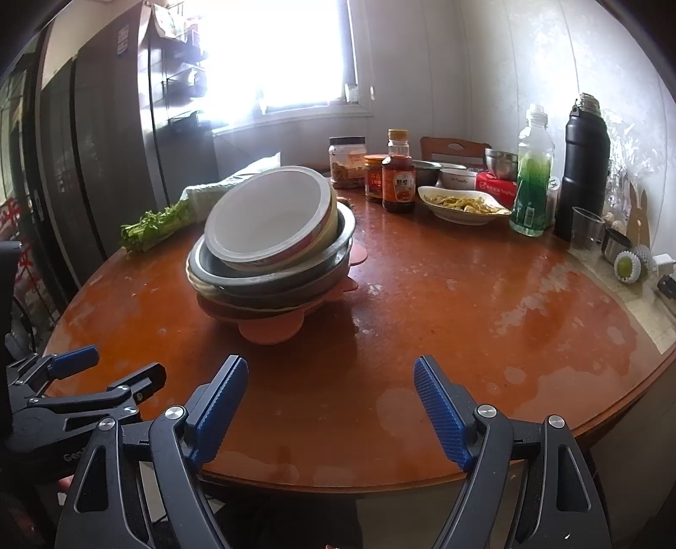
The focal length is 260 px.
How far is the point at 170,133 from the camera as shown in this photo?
2.681 feet

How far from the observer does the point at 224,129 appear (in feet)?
4.011

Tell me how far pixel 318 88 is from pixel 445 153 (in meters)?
0.815

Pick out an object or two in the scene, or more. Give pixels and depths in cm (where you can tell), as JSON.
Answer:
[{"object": "pink lobed plate", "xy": [270, 330], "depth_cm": 17.5}, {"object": "green-liquid bottle", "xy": [531, 186], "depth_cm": 31.2}, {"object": "sauce bottle", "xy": [398, 180], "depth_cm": 41.3}, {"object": "clear cup", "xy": [584, 228]}, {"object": "black flask", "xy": [584, 168]}]

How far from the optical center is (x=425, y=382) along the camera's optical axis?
100mm

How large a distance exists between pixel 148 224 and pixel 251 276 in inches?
14.24

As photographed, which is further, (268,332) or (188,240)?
(188,240)

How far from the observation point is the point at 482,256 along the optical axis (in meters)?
0.301

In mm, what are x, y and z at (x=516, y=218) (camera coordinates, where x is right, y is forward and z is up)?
(317, 361, 122)

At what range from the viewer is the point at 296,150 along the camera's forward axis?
1.326 m

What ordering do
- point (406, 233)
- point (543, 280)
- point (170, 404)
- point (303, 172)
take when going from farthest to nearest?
point (406, 233)
point (543, 280)
point (303, 172)
point (170, 404)

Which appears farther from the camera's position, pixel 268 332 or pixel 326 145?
pixel 326 145

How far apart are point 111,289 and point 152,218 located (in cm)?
15.8

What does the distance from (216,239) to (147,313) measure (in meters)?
0.147

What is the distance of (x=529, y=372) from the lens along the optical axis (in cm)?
15.1

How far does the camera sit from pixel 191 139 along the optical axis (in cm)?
99.1

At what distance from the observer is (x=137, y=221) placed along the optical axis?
84.6 cm

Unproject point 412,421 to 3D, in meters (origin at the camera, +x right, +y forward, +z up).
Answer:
(0.048, 0.139, -0.080)
